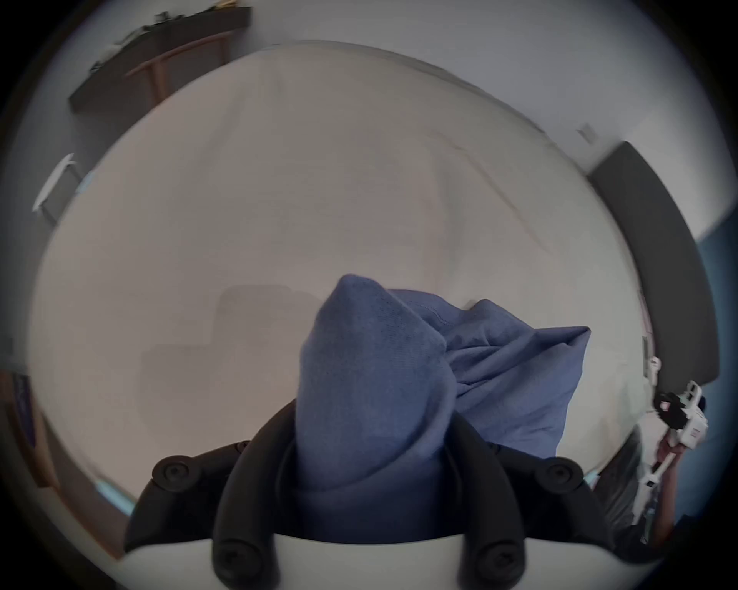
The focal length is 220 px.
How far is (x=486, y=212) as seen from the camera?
0.712 feet

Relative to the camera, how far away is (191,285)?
0.480 ft

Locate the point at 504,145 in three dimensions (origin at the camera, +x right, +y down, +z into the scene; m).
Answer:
(0.291, -0.325, 0.337)

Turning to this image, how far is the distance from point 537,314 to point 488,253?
0.087 meters

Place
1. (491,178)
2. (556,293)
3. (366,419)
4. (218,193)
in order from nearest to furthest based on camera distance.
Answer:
(366,419) < (218,193) < (556,293) < (491,178)

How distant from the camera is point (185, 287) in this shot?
0.144m

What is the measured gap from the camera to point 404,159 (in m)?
0.212

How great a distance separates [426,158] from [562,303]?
251 mm

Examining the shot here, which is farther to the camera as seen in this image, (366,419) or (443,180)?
(443,180)

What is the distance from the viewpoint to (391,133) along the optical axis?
0.746ft

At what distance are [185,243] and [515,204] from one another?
399 millimetres

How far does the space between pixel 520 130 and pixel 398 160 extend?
675 mm

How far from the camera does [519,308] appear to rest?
18.3cm

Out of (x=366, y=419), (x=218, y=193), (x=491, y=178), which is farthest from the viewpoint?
(x=491, y=178)

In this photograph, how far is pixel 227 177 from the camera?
6.92 inches

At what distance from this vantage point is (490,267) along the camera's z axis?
7.49 inches

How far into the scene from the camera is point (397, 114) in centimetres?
25.4

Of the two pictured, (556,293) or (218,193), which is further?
(556,293)

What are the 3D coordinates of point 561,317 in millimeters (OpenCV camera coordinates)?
(237, 26, 201)

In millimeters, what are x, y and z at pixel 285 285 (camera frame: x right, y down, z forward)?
(-67, -8, 167)

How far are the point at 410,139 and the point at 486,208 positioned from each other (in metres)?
0.130

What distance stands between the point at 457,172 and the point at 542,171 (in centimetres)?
36.8

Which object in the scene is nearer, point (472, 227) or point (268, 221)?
point (268, 221)
